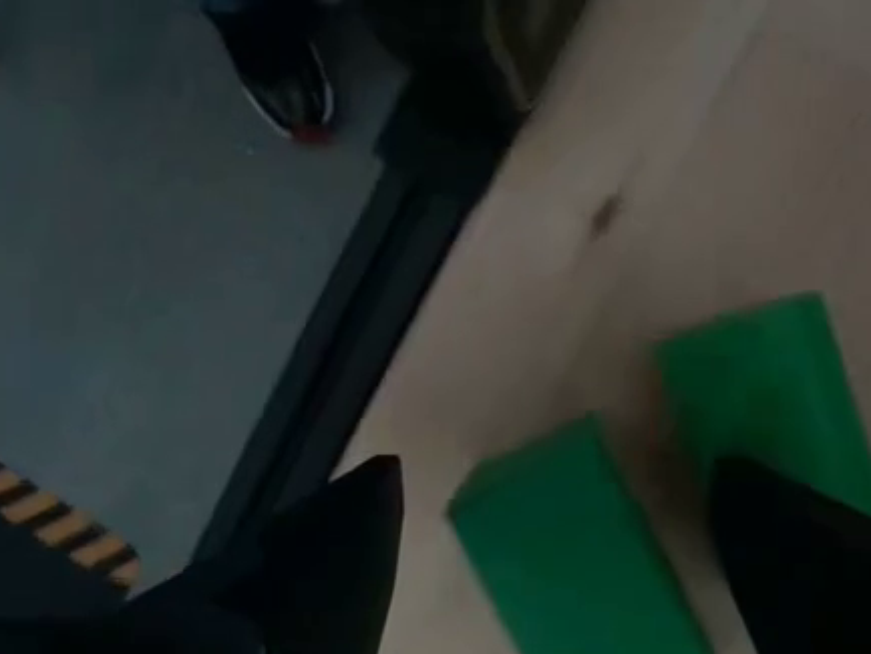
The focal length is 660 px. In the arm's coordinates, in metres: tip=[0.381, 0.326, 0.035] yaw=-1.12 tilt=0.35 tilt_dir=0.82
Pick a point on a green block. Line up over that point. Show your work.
Green block: at (550, 522)
Spot straight below the gripper: (556, 475)
Offset right in the picture ≈ -0.001 m
Offset up in the picture ≈ -0.009 m
Picture right, in the arm's axes = (cos(yaw), sin(yaw)) = (cos(-1.12), sin(-1.12)) = (0.436, -0.900)
Picture up, in the arm's axes = (-sin(yaw), cos(yaw)) = (0.900, 0.436)
Move = offset right * picture right + offset up * picture up = -0.001 * (0.436, -0.900) + (-0.009) * (0.900, 0.436) = (-0.009, -0.003) m
New position = tip + move = (0.381, 0.326) + (-0.009, -0.003) = (0.372, 0.323) m
Distance to move = sqrt((-0.009)^2 + (-0.003)^2) = 0.009 m
Lined up before moving (within 0.02 m)? 0.009 < 0.02, so yes
